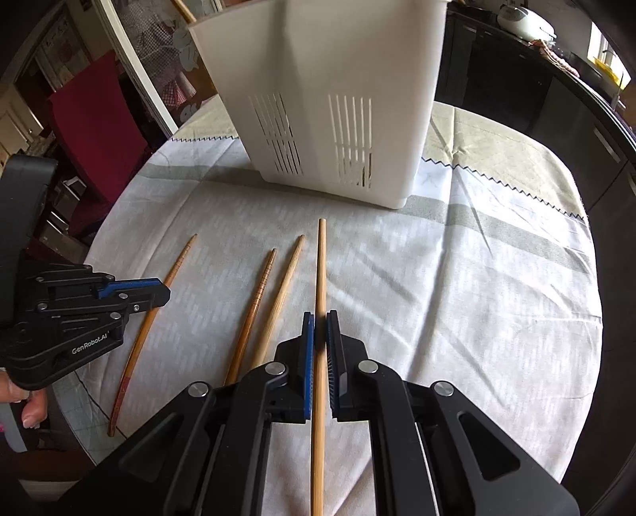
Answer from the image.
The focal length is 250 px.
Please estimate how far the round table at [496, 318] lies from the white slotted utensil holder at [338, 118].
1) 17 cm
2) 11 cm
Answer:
1
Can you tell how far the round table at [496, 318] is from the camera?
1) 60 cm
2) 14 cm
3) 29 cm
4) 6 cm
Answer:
2
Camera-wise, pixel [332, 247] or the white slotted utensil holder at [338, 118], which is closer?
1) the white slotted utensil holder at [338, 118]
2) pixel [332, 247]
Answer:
1
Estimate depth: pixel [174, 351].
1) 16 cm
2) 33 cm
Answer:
1
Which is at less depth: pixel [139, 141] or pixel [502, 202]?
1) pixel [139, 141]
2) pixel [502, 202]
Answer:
2
